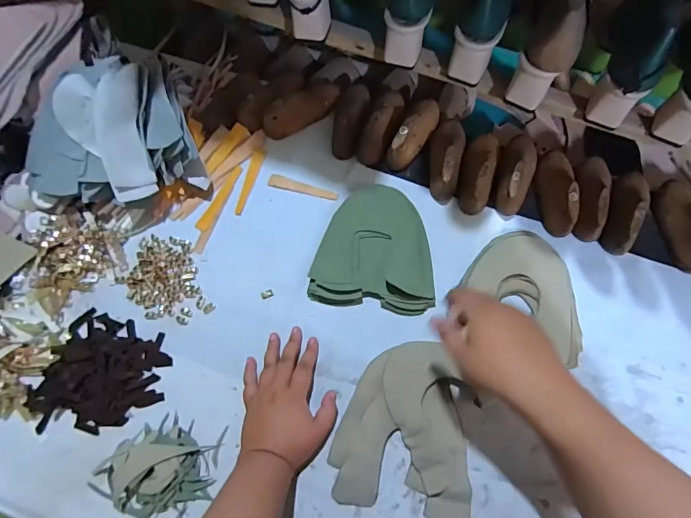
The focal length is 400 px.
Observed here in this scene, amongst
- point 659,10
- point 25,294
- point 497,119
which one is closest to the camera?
point 659,10

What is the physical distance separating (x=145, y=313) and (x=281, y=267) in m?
0.198

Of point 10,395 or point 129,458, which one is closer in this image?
point 129,458

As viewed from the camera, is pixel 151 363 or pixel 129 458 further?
pixel 151 363

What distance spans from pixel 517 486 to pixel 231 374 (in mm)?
387

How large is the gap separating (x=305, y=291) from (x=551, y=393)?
34.3cm

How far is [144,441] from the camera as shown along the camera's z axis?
50.8 centimetres

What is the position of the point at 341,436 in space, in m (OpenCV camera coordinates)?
(-0.004, 0.219, 0.497)

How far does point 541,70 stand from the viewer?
457 mm

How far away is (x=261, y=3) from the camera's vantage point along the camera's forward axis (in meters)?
0.599

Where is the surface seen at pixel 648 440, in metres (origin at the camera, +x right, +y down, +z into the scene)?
(0.378, 0.226, 0.471)

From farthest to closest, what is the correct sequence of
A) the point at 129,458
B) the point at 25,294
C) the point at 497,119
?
the point at 497,119
the point at 25,294
the point at 129,458

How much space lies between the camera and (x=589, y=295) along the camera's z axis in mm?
534

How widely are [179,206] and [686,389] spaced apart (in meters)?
0.753

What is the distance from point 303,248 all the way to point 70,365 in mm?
330

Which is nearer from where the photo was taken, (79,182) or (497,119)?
(79,182)

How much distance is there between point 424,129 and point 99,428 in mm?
610

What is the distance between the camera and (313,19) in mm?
533

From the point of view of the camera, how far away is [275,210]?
0.620 meters

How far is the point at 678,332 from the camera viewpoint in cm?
50.8

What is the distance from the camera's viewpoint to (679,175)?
713 mm

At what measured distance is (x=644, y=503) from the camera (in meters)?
0.281

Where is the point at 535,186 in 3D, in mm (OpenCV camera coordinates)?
(288, -109, 584)
